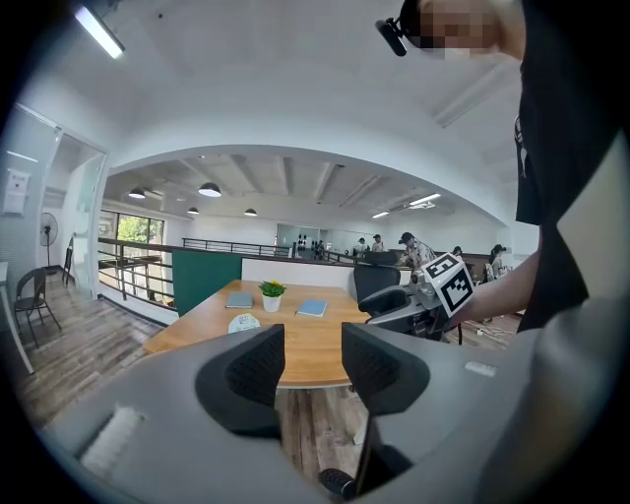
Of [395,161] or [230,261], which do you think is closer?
[230,261]

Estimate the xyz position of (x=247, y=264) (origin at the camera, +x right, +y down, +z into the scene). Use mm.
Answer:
(-606, 129, 1278)

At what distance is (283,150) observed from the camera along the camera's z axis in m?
1.420

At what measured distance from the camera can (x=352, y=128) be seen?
56.58 inches

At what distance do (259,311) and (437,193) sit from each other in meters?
2.660

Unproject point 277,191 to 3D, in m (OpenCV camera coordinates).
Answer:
(-1.319, -2.084, 4.976)

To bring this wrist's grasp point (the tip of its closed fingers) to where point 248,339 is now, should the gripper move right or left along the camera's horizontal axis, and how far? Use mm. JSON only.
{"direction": "left", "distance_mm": 49}

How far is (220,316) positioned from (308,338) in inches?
17.39

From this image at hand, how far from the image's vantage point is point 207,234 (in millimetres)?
5336

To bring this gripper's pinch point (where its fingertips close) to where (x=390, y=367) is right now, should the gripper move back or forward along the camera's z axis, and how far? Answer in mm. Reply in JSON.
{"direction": "back", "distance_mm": 51}

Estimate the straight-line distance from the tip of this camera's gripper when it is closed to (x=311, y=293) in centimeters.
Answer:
106.0

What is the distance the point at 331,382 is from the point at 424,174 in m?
2.294

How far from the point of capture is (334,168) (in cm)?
383.8

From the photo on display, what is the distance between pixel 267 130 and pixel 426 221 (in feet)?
16.521

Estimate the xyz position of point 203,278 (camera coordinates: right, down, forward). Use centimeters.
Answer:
(-104.1, 26.3, 119.3)

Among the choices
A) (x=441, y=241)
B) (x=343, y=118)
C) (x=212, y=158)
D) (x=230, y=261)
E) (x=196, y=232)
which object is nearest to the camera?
(x=230, y=261)

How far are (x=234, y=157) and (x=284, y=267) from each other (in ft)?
12.922

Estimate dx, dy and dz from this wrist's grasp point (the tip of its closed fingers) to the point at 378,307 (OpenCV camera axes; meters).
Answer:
(0.122, 0.064, 0.168)

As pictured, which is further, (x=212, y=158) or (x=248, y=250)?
(x=248, y=250)

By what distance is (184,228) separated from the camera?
5083 millimetres

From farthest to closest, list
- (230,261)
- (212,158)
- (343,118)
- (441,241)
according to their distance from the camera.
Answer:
(441,241), (212,158), (343,118), (230,261)

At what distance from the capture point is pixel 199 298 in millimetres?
1185

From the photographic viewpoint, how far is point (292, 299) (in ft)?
3.208

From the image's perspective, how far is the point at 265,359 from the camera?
0.082 meters

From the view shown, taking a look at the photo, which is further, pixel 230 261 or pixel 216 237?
pixel 216 237

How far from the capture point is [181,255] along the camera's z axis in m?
1.130

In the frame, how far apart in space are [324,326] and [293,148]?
1.635 metres
